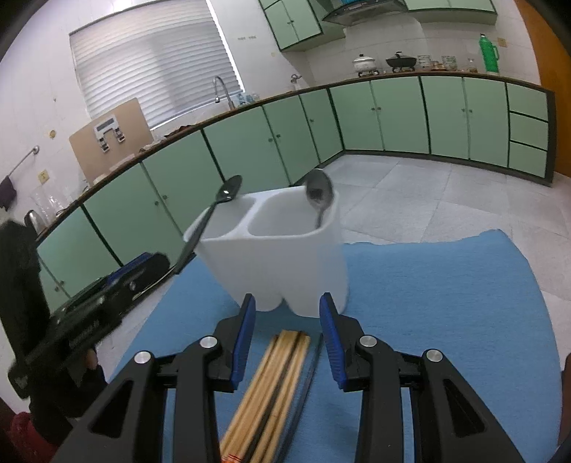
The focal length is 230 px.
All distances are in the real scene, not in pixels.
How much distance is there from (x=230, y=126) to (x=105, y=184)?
877mm

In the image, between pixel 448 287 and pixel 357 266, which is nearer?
pixel 448 287

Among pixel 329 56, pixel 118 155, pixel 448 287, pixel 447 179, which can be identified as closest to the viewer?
pixel 448 287

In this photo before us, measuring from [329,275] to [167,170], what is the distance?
1.306 meters

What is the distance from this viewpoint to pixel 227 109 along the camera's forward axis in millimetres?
1802

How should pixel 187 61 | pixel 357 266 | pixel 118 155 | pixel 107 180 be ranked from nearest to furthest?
1. pixel 357 266
2. pixel 107 180
3. pixel 118 155
4. pixel 187 61

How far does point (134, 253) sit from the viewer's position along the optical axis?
3.746ft

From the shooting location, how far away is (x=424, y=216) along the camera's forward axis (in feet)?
3.499

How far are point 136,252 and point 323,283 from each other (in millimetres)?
1339

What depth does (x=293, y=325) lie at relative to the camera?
0.232 meters

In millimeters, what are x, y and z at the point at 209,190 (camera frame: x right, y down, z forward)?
(-494, -271, 1400)

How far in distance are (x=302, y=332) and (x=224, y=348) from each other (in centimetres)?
16.1

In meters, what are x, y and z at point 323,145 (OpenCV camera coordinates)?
(0.359, -0.813, 2.018)

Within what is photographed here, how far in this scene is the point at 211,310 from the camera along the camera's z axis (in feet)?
0.953

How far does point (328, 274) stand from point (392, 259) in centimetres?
12.5

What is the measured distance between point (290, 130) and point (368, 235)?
109.1 centimetres

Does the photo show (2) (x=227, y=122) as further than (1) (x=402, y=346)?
Yes

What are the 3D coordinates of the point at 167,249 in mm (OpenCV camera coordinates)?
(-745, 107, 1290)

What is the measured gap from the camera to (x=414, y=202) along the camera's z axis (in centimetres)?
119.6

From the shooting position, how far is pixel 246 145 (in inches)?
58.19

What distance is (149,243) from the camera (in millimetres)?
1202

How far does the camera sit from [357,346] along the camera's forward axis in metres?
0.074

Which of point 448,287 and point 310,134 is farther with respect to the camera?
point 310,134
